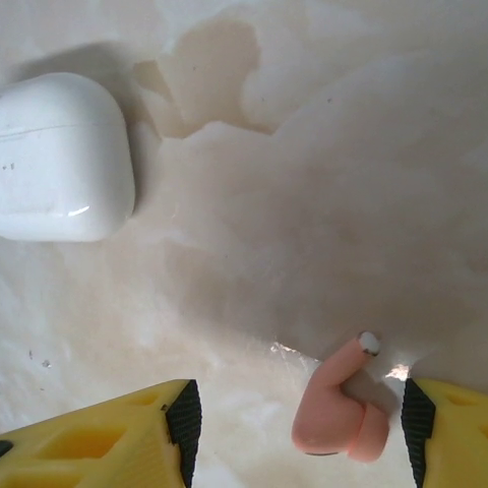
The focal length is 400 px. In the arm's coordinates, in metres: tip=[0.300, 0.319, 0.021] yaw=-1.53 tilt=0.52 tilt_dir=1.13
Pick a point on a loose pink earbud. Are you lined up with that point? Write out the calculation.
Loose pink earbud: pixel (336, 412)
Where the gripper would land: (311, 389)
Error right in the image ~ 0.007 m
Error up in the image ~ -0.003 m
Image right, in the arm's axes = (cos(yaw), sin(yaw)) = (cos(-1.53), sin(-1.53)) = (0.041, -0.999)
Image up, in the arm's axes = (-sin(yaw), cos(yaw)) = (0.999, 0.041)
Move = error right * image right + error up * image up = 0.007 * (0.041, -0.999) + (-0.003) * (0.999, 0.041) = (-0.003, -0.007) m
New position = tip + move = (0.300, 0.319) + (-0.003, -0.007) = (0.297, 0.312) m
Distance to move = sqrt((-0.003)**2 + (-0.007)**2) = 0.008 m
Lined up (within 0.02 m)? 0.008 < 0.02, so yes
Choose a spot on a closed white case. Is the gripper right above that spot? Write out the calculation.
Closed white case: pixel (54, 158)
Where the gripper would land: (311, 389)
Error right in the image ~ -0.064 m
Error up in the image ~ 0.056 m
Image right, in the arm's axes = (cos(yaw), sin(yaw)) = (cos(-1.53), sin(-1.53)) = (0.041, -0.999)
Image up, in the arm's axes = (-sin(yaw), cos(yaw)) = (0.999, 0.041)
Move = error right * image right + error up * image up = -0.064 * (0.041, -0.999) + 0.056 * (0.999, 0.041) = (0.053, 0.066) m
New position = tip + move = (0.300, 0.319) + (0.053, 0.066) = (0.353, 0.385) m
Distance to move = sqrt(0.053**2 + 0.066**2) = 0.085 m
Lined up (within 0.02 m)? 0.085 >= 0.02, so no
